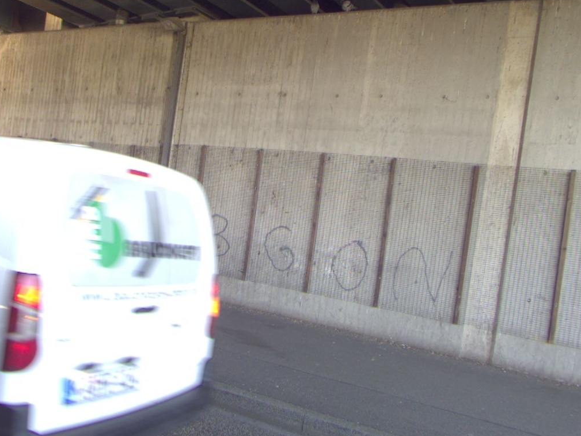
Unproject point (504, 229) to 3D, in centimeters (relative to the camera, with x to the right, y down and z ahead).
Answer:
(267, 14, 753)

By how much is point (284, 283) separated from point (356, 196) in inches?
65.2

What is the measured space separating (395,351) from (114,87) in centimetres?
677

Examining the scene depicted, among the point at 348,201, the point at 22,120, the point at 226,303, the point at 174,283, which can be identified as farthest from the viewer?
the point at 22,120

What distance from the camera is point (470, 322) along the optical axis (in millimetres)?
7571

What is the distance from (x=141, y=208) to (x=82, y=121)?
8.63 meters

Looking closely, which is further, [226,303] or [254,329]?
[254,329]

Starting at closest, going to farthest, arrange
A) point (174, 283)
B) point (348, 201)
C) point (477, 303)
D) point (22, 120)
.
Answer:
point (174, 283), point (477, 303), point (348, 201), point (22, 120)

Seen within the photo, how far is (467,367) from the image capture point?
713 cm

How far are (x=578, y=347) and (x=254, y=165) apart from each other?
16.2 ft

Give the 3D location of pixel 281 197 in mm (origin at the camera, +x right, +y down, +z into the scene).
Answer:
(-154, -304, 8777)

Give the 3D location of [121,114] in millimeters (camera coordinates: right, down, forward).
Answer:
(-3120, -1849, 10253)

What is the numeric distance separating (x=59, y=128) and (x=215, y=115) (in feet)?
12.1

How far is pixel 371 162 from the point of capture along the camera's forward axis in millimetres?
8231

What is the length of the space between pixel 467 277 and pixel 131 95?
646 cm

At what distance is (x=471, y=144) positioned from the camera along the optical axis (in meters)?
7.70

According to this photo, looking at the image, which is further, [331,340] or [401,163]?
[401,163]

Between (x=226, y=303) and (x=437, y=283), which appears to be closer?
(x=226, y=303)

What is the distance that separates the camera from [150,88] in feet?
32.9

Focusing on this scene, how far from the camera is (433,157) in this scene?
311 inches

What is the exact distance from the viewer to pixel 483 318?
755 centimetres

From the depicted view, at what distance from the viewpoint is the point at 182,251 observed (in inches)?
122

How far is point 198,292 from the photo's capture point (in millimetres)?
3280
